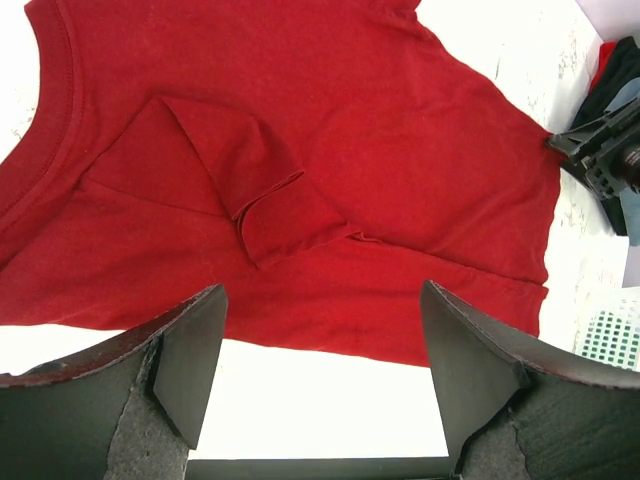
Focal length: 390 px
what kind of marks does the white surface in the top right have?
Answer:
grey, worn-looking specks and streaks
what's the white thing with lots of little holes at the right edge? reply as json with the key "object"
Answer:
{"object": "white plastic basket or bin"}
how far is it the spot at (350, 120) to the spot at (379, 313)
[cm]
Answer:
It's about 19.4 centimetres.
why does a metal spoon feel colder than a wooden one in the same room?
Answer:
metal conducts heat away from your hand faster than wood does.
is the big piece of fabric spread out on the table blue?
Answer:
no, it's red
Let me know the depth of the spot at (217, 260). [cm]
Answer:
That's 30.5 centimetres.
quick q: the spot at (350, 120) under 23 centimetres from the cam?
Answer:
No.
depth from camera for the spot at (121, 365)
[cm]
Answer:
Maybe 7.4 centimetres.
